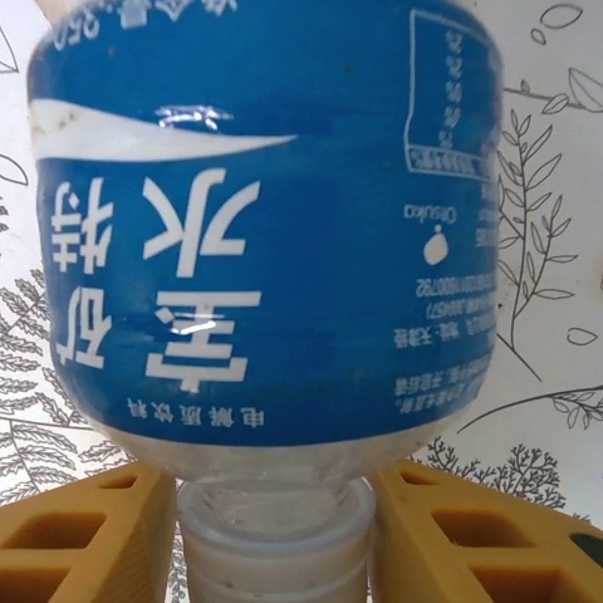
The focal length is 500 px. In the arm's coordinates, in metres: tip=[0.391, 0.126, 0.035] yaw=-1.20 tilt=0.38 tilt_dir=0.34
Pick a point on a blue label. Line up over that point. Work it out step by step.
Blue label: pixel (268, 207)
Spot straight below the gripper: (268, 480)
Offset right in the picture ≈ 0.000 m
Offset up in the picture ≈ 0.046 m
Picture right, in the arm's axes = (cos(yaw), sin(yaw)) = (cos(-1.20), sin(-1.20)) = (0.362, -0.932)
Picture up, in the arm's axes = (-sin(yaw), cos(yaw)) = (0.932, 0.362)
Move = offset right × picture right + offset up × picture up = 0.000 × (0.362, -0.932) + 0.046 × (0.932, 0.362) = (0.043, 0.017) m
Goal = tip + move = (0.391, 0.126) + (0.043, 0.017) = (0.434, 0.143) m
Distance to move = √(0.043² + 0.017²) = 0.046 m
Lined up before moving (within 0.02 m)? 0.046 ≥ 0.02, so no
